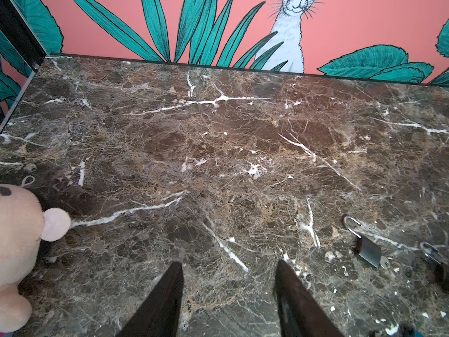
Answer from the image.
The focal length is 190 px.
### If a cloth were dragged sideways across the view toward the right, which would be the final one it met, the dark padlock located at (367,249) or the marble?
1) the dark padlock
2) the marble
1)

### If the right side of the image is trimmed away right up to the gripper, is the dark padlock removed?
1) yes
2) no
1)

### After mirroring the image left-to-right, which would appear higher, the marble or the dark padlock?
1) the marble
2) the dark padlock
1)

